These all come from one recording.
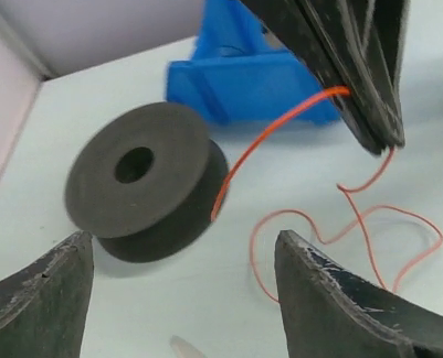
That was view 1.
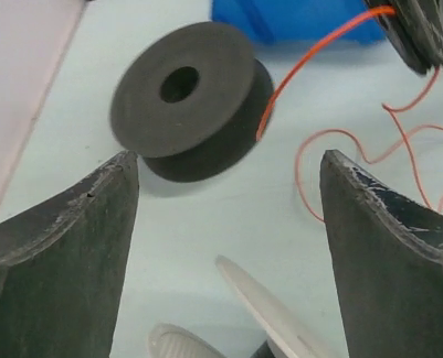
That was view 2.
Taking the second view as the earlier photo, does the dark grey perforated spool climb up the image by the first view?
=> no
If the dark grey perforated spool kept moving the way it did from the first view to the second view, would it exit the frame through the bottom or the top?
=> the top
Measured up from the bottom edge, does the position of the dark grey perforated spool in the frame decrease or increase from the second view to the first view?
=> decrease
